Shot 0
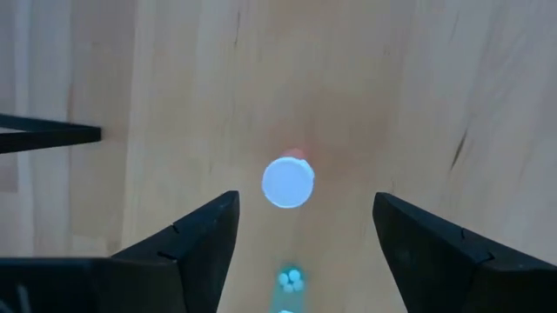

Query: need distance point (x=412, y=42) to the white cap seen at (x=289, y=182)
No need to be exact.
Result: 5 inches.
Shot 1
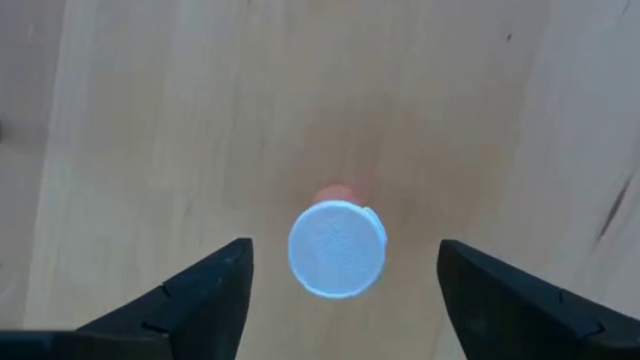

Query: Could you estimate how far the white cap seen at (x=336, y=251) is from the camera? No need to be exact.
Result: 4 inches.
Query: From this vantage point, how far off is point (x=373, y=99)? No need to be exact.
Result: 6 inches.
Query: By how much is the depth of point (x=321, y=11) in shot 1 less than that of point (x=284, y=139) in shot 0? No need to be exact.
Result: 2 inches.
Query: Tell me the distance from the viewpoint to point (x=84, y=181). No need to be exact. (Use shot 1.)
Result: 6 inches.
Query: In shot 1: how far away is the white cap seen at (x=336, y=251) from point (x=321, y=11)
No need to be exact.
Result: 4 inches.
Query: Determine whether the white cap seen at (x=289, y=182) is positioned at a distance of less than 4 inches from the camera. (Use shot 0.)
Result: No.
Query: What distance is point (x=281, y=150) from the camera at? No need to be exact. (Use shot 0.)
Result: 8 inches.
